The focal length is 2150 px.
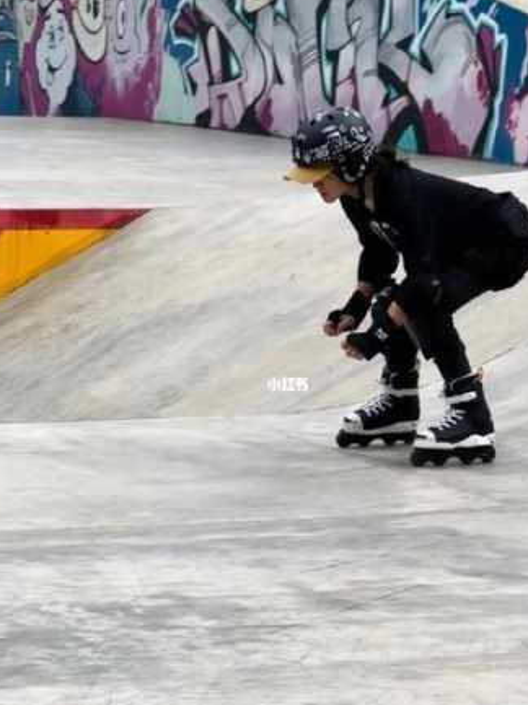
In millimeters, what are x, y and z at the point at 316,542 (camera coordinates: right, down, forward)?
(159, 574, 6464)

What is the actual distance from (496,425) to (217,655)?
11.7ft

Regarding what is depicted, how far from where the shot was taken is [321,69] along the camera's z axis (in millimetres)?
20334

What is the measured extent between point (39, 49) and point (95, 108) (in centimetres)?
157

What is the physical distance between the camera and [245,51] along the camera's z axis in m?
21.8

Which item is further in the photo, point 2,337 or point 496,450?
point 2,337

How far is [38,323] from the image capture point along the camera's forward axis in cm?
1274

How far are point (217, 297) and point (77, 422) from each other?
7.96 feet

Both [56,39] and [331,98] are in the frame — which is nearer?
[331,98]

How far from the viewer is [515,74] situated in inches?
687

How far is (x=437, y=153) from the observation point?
60.9 ft

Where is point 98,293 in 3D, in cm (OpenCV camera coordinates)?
(-99, -35, 1288)

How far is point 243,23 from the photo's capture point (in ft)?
71.6

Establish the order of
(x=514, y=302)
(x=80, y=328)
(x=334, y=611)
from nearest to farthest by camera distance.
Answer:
1. (x=334, y=611)
2. (x=514, y=302)
3. (x=80, y=328)

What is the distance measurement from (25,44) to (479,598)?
70.2 feet

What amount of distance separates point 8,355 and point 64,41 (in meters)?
13.7

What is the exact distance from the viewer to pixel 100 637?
17.5 ft

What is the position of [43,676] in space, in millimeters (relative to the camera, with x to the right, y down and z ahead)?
(-513, 753, 4988)

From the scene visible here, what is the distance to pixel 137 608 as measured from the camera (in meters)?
5.64

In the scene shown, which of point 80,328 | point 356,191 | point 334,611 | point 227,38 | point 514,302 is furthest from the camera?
point 227,38

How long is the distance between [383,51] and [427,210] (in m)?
12.0

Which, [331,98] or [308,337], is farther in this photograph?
[331,98]

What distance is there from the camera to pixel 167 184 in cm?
1634
